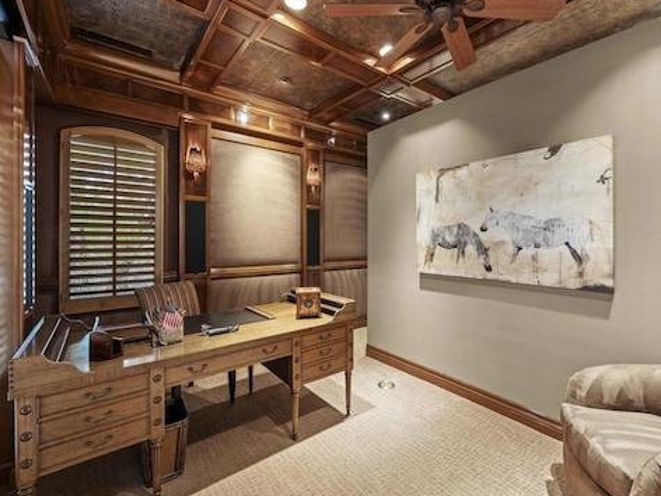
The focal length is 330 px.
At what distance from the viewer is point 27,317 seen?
2.48 m

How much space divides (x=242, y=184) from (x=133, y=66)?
1624 millimetres

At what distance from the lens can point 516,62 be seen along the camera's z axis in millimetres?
3332

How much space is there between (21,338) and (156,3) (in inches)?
103

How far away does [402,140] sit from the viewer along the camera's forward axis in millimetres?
3750

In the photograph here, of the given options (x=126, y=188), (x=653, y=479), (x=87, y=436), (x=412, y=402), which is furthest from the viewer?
(x=126, y=188)

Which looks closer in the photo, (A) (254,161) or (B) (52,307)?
(B) (52,307)

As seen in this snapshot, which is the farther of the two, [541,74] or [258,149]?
[258,149]

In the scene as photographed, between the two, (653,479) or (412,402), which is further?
(412,402)

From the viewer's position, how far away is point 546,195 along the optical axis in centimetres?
242

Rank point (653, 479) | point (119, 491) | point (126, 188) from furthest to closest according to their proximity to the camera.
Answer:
point (126, 188) > point (119, 491) > point (653, 479)

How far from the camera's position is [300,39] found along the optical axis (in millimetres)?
3007

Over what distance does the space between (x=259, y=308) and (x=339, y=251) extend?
2.64 metres

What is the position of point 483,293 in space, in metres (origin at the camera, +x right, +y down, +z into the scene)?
(1.42, 0.41, 2.94)

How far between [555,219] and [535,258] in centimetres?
34

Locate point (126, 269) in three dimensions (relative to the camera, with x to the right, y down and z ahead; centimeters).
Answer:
(-210, 22, 367)

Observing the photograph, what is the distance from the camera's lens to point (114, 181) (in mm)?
3583

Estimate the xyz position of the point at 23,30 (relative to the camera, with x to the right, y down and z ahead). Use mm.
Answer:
(-1905, -1369, 2202)

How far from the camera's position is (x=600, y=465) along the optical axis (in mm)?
1452

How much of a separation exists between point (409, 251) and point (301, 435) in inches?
83.0

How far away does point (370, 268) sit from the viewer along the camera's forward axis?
423 centimetres

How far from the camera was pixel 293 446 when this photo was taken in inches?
98.4

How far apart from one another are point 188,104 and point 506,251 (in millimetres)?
3794
